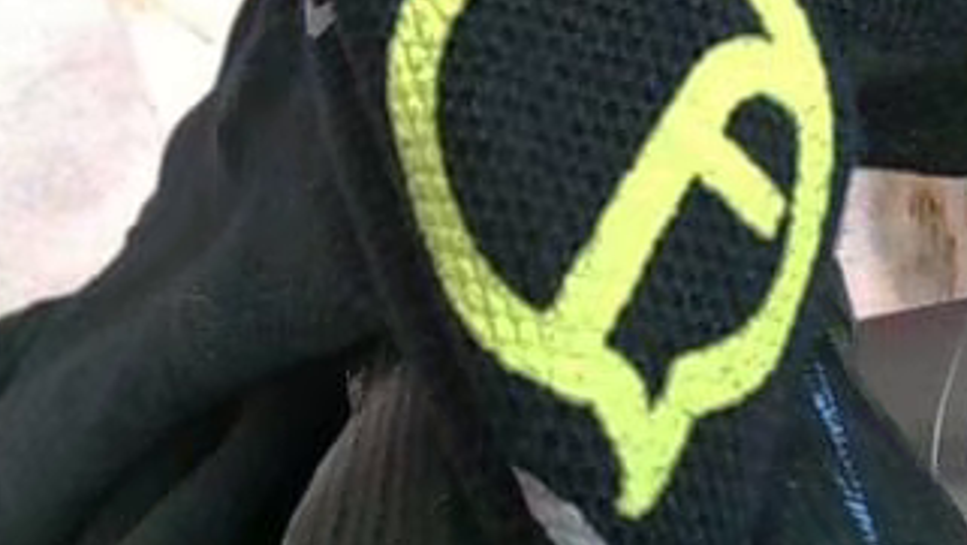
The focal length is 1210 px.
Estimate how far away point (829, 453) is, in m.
0.063
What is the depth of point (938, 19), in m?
0.080
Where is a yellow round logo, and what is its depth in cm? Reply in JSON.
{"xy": [552, 344], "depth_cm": 5.6}
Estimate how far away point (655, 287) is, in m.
0.057
